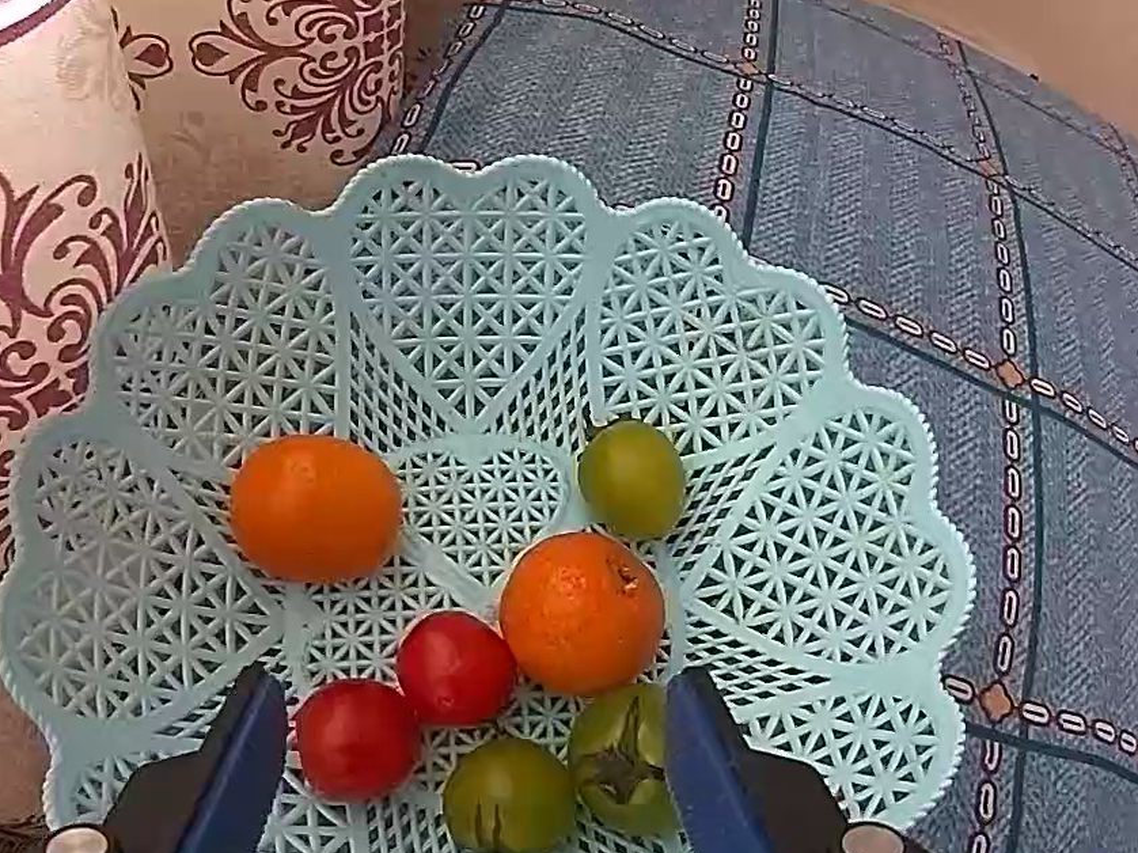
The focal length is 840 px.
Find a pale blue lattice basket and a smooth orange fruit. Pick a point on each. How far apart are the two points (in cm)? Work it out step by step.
Pale blue lattice basket: at (450, 319), depth ≈ 23.4 cm
Smooth orange fruit: at (579, 607), depth ≈ 18.1 cm
Difference in the image plane ≈ 7.9 cm
Depth difference = 23.4 - 18.1 = 5.3 cm
Total distance = √(difference in the image plane² + depth difference²) = √(7.9² + 5.3²) = 9.5 cm
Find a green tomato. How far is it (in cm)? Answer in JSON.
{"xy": [511, 797], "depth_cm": 16.8}
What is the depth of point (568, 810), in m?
0.173
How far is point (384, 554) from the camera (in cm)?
20.3
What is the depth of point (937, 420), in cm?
25.7
